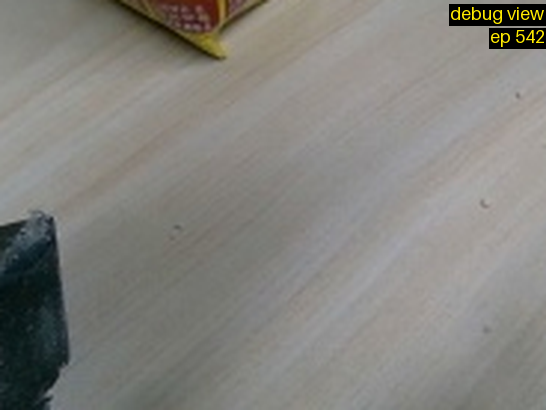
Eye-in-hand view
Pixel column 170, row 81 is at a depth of 6.3 inches.
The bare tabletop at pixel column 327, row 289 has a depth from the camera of 5.3 inches.
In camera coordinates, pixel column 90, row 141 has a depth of 5.9 inches.
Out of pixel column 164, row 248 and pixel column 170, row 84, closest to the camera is pixel column 164, row 248.
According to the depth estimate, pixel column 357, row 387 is 4.9 inches from the camera.
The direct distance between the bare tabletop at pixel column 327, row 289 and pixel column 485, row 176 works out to 1.9 inches.
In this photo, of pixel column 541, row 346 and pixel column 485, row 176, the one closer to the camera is pixel column 541, row 346.
